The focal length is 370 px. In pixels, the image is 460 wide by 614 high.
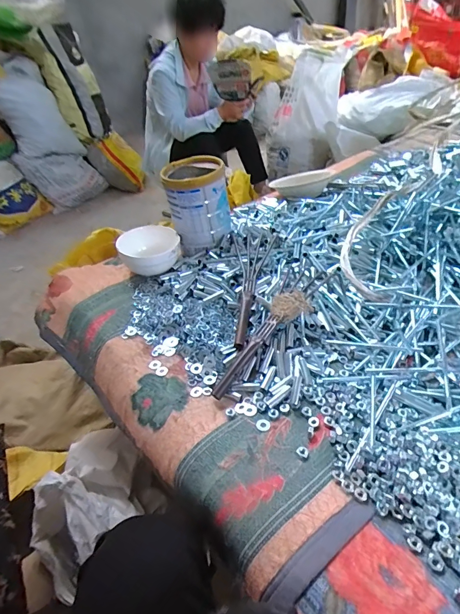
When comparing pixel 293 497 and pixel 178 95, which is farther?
pixel 178 95

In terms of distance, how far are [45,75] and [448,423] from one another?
8.799 ft

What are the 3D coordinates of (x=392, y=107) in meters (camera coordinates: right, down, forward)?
(0.754, -0.926, 1.713)

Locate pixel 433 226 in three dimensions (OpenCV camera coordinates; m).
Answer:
(0.380, -0.151, 0.689)

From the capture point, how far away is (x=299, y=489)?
1.393 ft

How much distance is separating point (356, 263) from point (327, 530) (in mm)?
480

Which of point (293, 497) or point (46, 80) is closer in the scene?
point (293, 497)

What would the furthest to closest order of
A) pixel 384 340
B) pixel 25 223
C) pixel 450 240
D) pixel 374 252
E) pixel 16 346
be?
pixel 25 223
pixel 16 346
pixel 374 252
pixel 450 240
pixel 384 340

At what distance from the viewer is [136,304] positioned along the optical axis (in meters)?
0.71

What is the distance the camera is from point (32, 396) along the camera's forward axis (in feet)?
3.39

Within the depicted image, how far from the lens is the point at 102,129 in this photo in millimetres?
2220

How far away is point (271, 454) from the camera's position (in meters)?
0.46

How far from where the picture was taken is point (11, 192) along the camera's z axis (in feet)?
6.78

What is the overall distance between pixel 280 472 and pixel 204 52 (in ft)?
5.97

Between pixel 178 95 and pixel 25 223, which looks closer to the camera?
pixel 178 95

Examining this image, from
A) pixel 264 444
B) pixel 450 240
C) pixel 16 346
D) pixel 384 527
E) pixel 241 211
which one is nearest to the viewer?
pixel 384 527

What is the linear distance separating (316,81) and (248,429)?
171.5 centimetres

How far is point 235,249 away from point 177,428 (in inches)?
15.32

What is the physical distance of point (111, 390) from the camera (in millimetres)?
597

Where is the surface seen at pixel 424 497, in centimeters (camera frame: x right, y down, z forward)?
(21.0, 20.6, 39.8)

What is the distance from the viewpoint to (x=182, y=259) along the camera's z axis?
31.56 inches

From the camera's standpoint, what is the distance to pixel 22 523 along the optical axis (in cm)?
79.8

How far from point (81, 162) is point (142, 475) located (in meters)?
2.10
